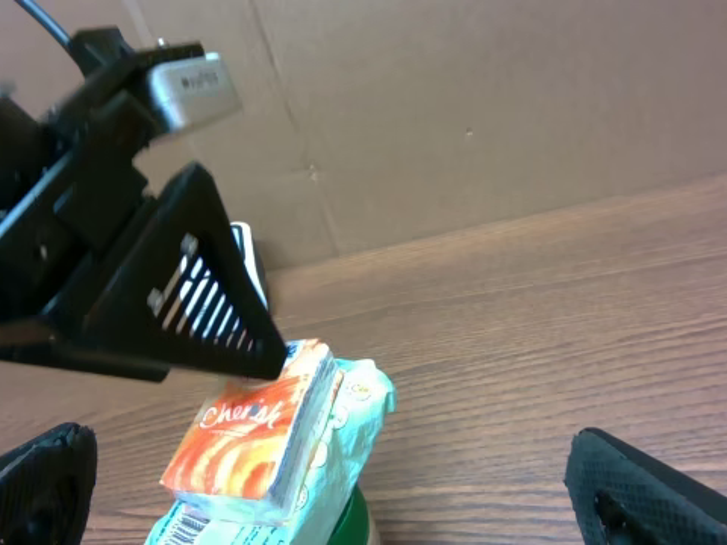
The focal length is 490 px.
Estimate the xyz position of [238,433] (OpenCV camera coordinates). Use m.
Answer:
(-0.048, 0.061, 0.184)

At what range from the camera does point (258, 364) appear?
0.604 feet

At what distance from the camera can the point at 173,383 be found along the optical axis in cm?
49.2

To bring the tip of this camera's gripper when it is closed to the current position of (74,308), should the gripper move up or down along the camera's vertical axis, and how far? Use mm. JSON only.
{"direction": "up", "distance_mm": 25}

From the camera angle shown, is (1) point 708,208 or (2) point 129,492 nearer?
(2) point 129,492

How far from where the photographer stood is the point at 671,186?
0.57 metres

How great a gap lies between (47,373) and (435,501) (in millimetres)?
538

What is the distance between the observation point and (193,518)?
0.18 metres

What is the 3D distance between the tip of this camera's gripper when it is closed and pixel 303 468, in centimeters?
9.5

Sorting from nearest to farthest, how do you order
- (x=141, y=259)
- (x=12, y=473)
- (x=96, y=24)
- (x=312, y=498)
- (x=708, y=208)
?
(x=12, y=473) < (x=141, y=259) < (x=312, y=498) < (x=708, y=208) < (x=96, y=24)

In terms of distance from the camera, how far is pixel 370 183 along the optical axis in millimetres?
610

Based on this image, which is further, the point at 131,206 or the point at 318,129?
the point at 318,129

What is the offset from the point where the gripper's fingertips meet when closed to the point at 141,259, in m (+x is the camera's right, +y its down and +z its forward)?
(-0.055, -0.038, 0.036)

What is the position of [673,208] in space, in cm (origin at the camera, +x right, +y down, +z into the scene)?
(32.1, -6.7, 52.6)

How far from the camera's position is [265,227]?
0.66 m

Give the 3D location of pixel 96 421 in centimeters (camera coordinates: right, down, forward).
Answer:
(-26.5, 14.8, 46.9)

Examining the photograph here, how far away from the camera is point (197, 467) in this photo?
0.18 meters

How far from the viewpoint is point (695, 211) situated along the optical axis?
0.51 meters

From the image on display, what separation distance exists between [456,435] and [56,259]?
0.925ft

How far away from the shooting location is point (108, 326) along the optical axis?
0.401ft

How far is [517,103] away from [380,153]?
0.16 metres

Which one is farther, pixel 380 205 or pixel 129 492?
pixel 380 205

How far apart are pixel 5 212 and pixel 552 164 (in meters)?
0.56

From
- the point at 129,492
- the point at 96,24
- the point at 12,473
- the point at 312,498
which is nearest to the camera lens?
the point at 12,473

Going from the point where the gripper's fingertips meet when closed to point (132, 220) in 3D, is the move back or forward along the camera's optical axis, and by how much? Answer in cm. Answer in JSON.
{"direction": "forward", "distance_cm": 4.2}

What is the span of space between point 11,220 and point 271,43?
49.4 centimetres

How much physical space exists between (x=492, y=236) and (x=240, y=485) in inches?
18.74
